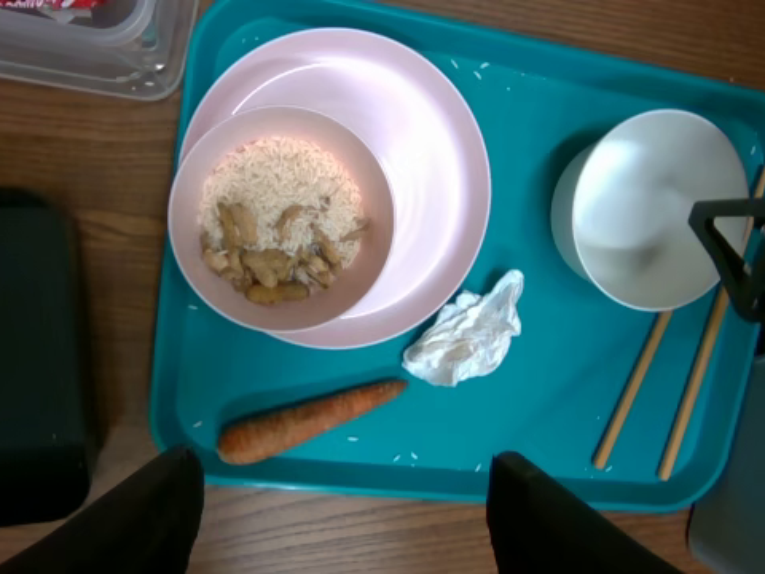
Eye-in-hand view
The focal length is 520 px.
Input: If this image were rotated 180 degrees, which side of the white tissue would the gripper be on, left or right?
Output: right
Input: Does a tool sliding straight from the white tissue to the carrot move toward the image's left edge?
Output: yes
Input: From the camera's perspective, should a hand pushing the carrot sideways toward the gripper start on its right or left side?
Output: left
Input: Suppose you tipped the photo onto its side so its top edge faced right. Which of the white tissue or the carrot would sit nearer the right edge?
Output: the white tissue
